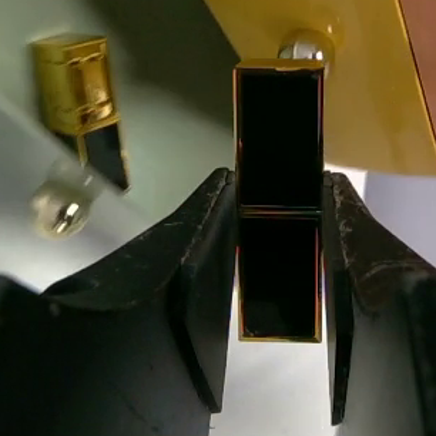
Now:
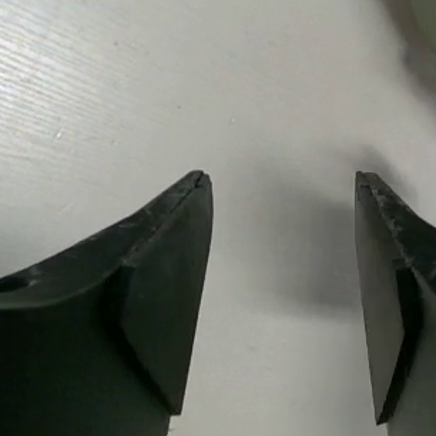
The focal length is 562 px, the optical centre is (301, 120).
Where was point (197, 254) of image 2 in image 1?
on the gripper
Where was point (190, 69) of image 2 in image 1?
out of view
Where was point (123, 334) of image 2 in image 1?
on the gripper
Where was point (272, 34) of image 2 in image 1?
out of view
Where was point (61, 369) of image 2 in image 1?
on the gripper
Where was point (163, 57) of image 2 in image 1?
out of view
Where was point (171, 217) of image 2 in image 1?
on the gripper
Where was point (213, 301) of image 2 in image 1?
out of view
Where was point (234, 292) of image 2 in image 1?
out of view
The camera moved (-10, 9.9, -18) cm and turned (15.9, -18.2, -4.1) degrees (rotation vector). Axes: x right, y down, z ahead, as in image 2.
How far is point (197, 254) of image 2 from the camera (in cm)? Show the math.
Same point in image 1: it moves with the camera, so can't triangulate
Depth ≈ 13.4 cm
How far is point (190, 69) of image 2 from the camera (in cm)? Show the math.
Same point in image 1: out of view, so can't triangulate
Depth ≈ 34.4 cm
